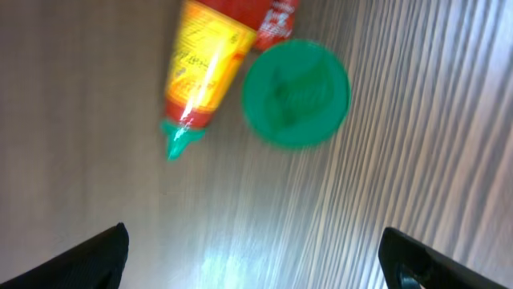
Question: As viewed from the wrist camera, by how much is the printed label at pixel (214, 40) above or below the gripper's line? Answer in a sentence.
Answer: Go 0.061 meters up.

Question: Along the approach direction, how far is the printed label at pixel (214, 40) past the fingertips? Tell me briefly.
Answer: Approximately 0.128 meters.

Question: Is the printed label at pixel (214, 40) right of the gripper or left of it? Answer in a sentence.
Answer: That's left.

